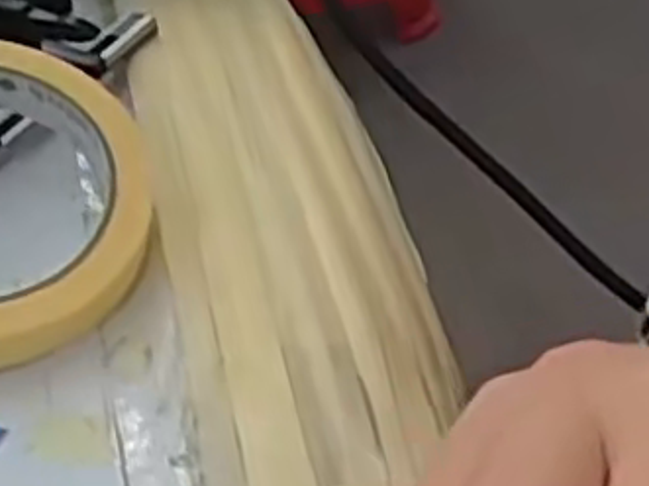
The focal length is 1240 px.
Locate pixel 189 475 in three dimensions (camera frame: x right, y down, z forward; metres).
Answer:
(-0.030, 0.052, 0.273)

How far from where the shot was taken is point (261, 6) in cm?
42.3

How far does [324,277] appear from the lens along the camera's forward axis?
0.316 m

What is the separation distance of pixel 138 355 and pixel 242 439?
1.61 inches

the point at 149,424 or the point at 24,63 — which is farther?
the point at 24,63

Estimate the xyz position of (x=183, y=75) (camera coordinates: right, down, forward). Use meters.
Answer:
(-0.044, -0.052, 0.390)

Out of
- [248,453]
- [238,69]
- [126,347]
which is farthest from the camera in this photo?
[238,69]

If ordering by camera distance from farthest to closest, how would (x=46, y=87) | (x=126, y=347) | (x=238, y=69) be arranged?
(x=238, y=69)
(x=46, y=87)
(x=126, y=347)

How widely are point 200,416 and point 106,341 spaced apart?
3.8cm

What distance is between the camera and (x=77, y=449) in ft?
0.923

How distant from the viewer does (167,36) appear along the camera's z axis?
1.341 feet

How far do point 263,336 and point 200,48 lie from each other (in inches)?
5.36

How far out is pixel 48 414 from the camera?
28.9 centimetres

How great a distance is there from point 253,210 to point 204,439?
7.7cm

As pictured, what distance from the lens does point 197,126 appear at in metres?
0.360

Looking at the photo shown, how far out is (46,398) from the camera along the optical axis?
0.293m

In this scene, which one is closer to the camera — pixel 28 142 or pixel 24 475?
pixel 24 475

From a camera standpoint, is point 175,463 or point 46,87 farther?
point 46,87

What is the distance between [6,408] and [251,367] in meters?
0.059

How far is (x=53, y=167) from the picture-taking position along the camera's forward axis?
0.356 m

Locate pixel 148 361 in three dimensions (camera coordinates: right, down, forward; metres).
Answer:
(-0.043, 0.029, 0.300)

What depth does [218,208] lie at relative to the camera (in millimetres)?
331
